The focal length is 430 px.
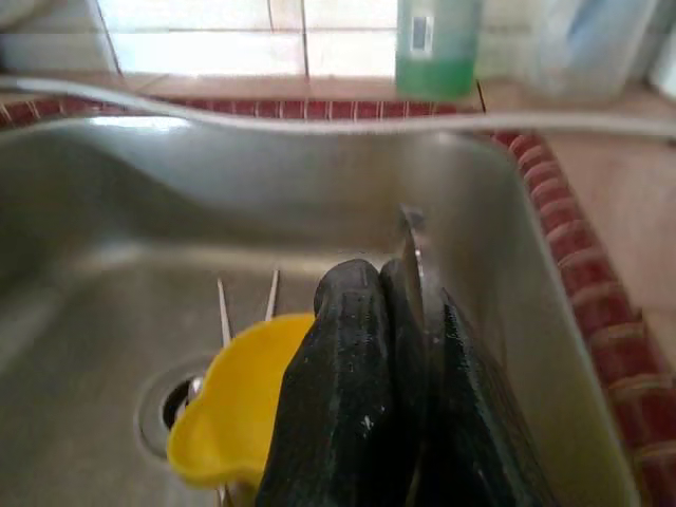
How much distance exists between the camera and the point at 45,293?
368 mm

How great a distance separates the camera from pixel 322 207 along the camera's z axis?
1.141ft

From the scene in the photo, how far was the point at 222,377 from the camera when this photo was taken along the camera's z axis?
26.0 cm

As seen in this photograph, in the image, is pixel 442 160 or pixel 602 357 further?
pixel 442 160

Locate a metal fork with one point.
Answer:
(411,259)

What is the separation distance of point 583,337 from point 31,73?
509 millimetres

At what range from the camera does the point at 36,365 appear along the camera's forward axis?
32.6 centimetres

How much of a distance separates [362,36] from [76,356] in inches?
13.92

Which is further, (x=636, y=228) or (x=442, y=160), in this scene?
(x=442, y=160)

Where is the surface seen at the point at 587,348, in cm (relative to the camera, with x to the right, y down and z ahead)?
(9.7, 3.9, 16.3)

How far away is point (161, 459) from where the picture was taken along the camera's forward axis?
10.71 inches

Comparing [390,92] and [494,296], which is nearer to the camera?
[494,296]

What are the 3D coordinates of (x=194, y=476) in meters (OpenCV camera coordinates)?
(-0.072, 0.116, 0.212)

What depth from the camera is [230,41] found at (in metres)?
0.38

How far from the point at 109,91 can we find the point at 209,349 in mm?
224

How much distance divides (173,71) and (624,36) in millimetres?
368

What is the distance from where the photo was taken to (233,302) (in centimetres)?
36.6

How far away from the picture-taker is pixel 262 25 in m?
0.37
